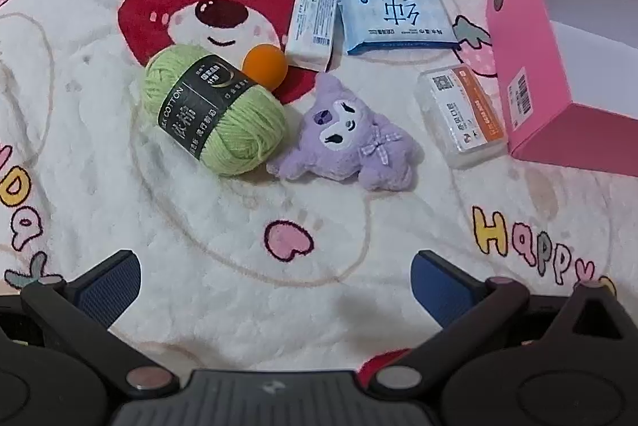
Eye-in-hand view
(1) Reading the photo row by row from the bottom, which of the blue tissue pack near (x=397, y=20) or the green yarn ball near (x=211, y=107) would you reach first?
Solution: the green yarn ball
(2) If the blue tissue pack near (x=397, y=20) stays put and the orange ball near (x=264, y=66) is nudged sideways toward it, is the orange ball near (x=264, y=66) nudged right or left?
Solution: right
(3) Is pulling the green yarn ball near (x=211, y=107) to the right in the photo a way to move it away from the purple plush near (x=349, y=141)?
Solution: no
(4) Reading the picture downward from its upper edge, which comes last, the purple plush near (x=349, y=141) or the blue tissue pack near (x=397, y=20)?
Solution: the purple plush
